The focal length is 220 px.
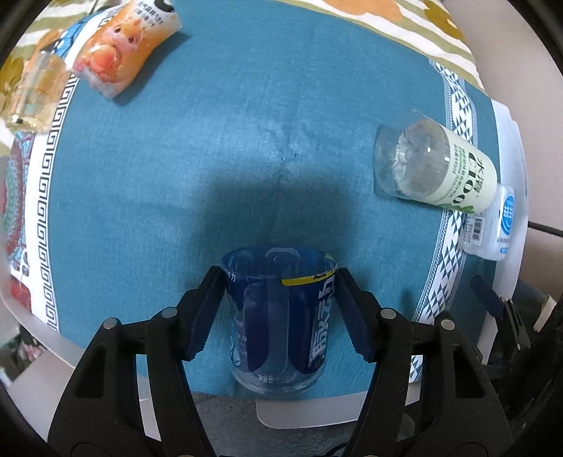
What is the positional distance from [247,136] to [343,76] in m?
0.10

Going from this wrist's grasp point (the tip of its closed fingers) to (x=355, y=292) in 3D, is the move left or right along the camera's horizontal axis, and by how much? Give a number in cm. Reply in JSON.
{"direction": "right", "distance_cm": 3.4}

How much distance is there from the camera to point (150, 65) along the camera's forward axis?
0.13 metres

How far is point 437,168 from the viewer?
105mm

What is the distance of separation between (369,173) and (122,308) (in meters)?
0.23

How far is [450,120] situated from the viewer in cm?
16.6

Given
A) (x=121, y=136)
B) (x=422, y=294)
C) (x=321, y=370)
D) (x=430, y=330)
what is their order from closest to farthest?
(x=430, y=330), (x=321, y=370), (x=121, y=136), (x=422, y=294)

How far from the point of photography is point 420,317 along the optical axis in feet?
0.58

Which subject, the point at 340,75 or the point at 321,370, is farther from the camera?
the point at 340,75

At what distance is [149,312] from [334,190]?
0.581ft

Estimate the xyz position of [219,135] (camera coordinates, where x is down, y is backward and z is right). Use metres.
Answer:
(-0.056, -0.140, -0.042)

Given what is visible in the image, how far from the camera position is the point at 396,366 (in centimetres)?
4.6

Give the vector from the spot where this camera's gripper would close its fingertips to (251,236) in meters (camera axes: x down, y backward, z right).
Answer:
(-0.020, -0.018, -0.019)

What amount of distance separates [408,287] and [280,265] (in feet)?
0.49

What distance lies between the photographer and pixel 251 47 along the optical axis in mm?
137

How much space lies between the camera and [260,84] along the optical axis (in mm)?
141

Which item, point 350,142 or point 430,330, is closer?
point 430,330

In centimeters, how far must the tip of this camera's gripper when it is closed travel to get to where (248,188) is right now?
5.9

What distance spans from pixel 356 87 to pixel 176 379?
0.21 metres

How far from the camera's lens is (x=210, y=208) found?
14.4 cm

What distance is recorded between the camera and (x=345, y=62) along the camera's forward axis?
0.15m

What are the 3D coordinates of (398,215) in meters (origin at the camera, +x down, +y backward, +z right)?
(0.000, -0.163, 0.099)

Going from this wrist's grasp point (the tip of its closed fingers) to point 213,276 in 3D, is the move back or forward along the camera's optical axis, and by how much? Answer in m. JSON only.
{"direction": "back", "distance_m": 0.032}

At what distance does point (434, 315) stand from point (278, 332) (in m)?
0.21

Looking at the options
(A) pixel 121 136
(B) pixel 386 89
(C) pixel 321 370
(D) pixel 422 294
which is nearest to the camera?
(C) pixel 321 370

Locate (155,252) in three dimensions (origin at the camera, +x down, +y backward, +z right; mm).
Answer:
(27, -140, -92)
